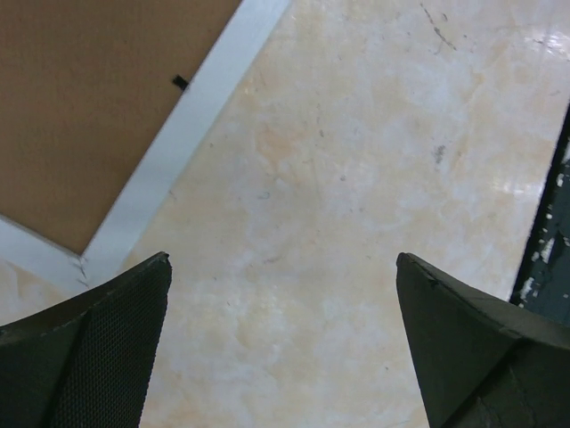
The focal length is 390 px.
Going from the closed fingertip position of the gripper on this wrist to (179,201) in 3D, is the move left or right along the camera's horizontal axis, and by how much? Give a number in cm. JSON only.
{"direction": "left", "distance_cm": 5.8}

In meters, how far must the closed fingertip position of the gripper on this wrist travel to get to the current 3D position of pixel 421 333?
0.055

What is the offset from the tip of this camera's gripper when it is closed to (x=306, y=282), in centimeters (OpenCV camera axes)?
(1.4, 2.2, 8.6)

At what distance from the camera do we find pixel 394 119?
21.9 cm

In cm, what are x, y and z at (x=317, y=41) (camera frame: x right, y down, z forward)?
(1.7, -9.1, 20.2)

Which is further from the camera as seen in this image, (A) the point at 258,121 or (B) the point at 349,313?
(B) the point at 349,313

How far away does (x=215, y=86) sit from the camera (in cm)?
19.4

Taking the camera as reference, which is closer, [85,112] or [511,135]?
[85,112]

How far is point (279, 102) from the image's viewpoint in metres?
0.206

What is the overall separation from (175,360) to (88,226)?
9.7cm

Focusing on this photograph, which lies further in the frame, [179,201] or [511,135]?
[511,135]

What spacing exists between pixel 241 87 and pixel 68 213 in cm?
11.0

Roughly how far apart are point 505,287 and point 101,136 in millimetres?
265

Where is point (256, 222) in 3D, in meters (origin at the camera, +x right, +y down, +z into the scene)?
(-0.016, 0.005, 0.221)

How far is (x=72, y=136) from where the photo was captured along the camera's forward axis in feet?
0.610

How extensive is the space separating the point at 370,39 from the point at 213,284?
0.532 ft

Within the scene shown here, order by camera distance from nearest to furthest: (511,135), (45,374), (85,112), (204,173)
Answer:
(45,374), (85,112), (204,173), (511,135)

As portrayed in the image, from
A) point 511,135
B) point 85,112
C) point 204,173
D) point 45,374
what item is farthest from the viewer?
point 511,135

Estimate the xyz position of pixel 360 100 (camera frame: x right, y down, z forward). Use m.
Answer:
(0.042, -0.063, 0.213)

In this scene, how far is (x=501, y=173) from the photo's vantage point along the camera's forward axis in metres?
0.238

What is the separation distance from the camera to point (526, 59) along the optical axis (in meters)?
0.222

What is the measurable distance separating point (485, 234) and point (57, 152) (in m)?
0.252

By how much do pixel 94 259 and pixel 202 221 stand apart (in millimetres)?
60

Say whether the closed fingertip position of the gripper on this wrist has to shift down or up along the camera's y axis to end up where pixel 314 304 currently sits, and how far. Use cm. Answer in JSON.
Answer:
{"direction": "down", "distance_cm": 3.7}

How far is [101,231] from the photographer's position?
0.202 metres

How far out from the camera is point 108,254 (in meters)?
0.207

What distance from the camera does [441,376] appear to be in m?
0.106
